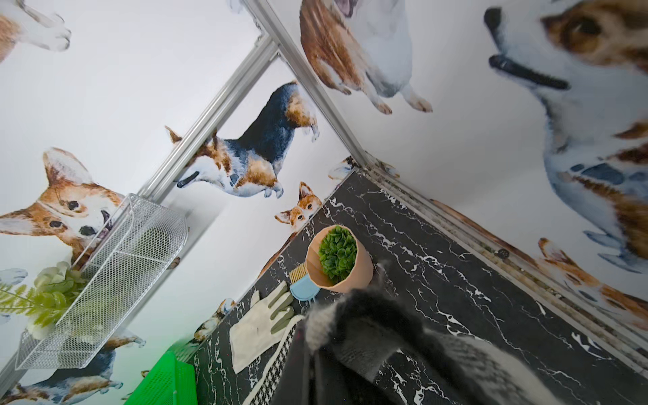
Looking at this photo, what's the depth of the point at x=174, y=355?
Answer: 75.9cm
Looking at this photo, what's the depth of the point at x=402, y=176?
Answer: 59.8cm
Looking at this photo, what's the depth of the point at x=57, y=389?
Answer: 65.8cm
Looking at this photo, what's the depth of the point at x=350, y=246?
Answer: 49.7cm
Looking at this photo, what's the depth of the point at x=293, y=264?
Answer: 73.0cm
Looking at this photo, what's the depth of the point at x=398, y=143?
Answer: 47.1cm
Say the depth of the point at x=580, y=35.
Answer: 14.5cm
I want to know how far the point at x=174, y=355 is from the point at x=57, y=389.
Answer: 30.2cm
